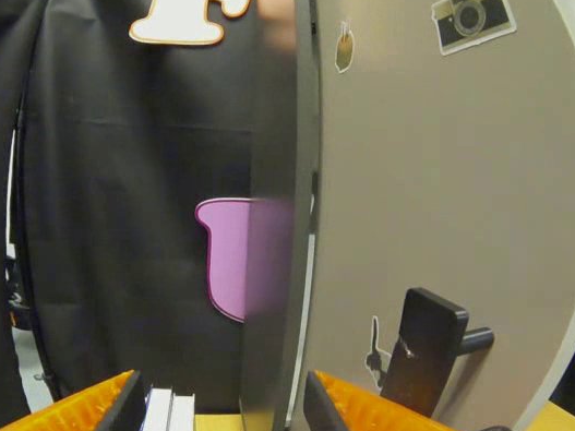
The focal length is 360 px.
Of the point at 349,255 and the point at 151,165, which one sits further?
the point at 151,165

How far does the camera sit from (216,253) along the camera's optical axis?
2.082ft

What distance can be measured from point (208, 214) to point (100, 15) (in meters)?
0.52

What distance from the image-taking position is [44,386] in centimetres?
51.6

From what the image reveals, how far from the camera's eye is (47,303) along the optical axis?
20.20 inches

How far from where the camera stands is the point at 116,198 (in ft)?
1.89

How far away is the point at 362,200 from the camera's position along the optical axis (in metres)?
0.24

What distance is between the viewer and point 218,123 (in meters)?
0.60

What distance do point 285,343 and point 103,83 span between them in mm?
583

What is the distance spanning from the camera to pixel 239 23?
580 mm

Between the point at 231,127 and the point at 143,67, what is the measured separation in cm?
21.4

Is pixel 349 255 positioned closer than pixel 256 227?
Yes

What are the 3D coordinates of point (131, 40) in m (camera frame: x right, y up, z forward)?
(-0.277, 0.380, 0.534)

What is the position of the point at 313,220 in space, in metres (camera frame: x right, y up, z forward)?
(0.024, -0.005, 0.309)

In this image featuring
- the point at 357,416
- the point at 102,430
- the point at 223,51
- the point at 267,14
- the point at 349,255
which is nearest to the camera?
the point at 102,430

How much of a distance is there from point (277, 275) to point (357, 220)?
149mm

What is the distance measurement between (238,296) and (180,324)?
13.5 centimetres

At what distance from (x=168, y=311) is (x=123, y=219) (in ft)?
0.72

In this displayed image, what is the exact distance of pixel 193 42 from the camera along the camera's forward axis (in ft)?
1.82

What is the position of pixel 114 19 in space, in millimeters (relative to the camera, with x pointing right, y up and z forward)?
(-318, 448, 522)

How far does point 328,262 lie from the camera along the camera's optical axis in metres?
0.29

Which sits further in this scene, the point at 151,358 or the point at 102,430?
the point at 151,358

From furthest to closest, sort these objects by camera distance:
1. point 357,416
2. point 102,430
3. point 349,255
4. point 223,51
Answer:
point 223,51 → point 349,255 → point 357,416 → point 102,430
